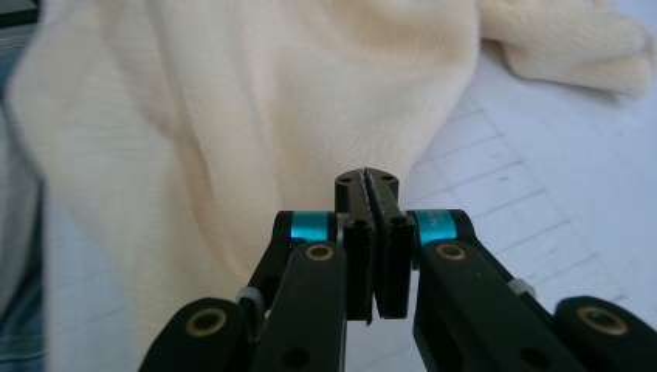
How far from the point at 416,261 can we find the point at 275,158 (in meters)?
0.12

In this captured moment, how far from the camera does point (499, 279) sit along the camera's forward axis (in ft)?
0.21

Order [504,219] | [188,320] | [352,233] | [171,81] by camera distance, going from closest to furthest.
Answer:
1. [188,320]
2. [352,233]
3. [504,219]
4. [171,81]

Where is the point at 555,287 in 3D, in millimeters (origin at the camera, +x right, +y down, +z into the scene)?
(106, 47, 155)

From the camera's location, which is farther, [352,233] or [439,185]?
[439,185]

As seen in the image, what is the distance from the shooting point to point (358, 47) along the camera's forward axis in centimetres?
21.5

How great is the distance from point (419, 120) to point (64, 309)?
191mm

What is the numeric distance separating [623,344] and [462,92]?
174 mm

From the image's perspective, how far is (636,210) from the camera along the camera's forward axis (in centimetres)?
17.8

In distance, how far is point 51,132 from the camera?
18.2cm

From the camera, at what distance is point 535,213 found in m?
0.17

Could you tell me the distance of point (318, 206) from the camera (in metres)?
0.17

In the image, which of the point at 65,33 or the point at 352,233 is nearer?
the point at 352,233

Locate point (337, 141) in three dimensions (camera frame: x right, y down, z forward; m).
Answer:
(0.005, -0.024, 0.182)

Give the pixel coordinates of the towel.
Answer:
(256,109)

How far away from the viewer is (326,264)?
69mm

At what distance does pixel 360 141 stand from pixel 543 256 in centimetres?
10.6

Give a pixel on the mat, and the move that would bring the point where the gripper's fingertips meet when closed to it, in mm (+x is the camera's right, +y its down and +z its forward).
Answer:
(543, 169), offset (111, -15, 74)

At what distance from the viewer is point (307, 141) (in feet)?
0.60
